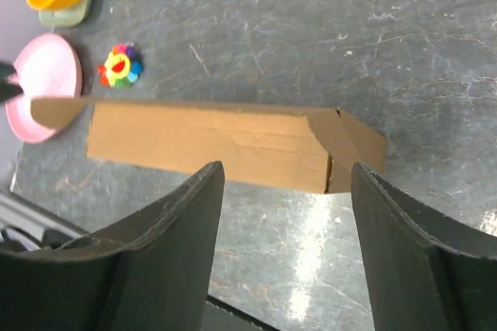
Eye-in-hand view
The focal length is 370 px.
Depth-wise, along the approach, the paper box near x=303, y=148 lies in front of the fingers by 80 millimeters.
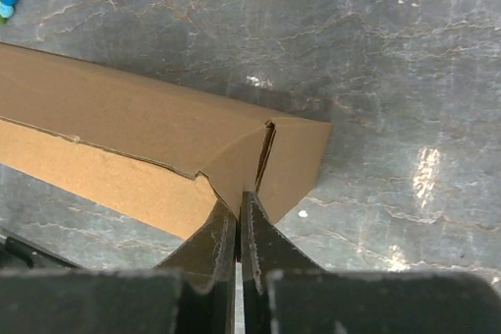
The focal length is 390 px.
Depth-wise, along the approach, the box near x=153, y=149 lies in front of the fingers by 13 millimeters.
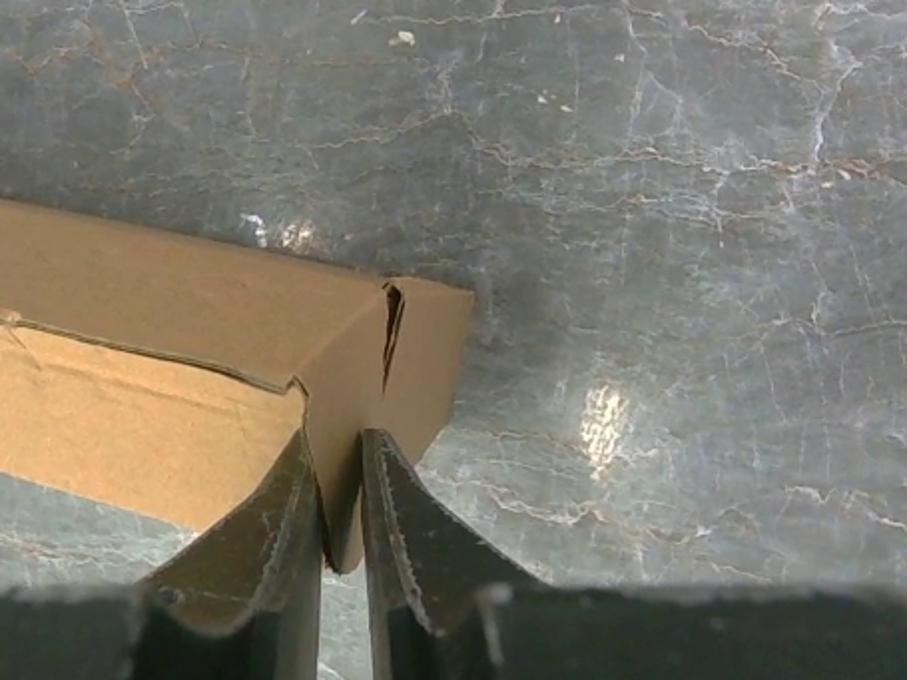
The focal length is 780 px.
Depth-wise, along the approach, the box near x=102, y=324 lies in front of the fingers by 22 millimeters.
